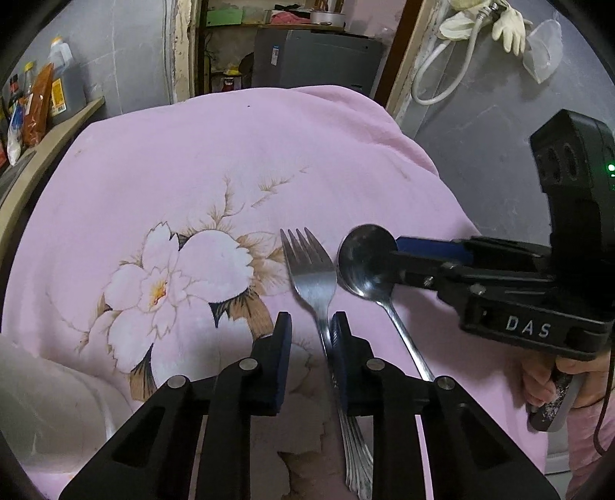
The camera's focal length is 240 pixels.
[request] From where the camera stands, is the surface at (428, 337) or the surface at (356, 197) closer?
[reply] the surface at (428, 337)
[request] Kindly provide the distance between the surface at (408, 70) and the surface at (325, 325).
[reply] about 87.0 cm
[request] Of the surface at (324, 379) and the surface at (408, 70), which has the smaller depth?
[reply] the surface at (324, 379)
[request] Estimate the camera's range to the surface at (374, 295).
[reply] about 13.8 cm
[request] what is distance of the surface at (325, 325) to the camera
[reply] about 12.4 cm
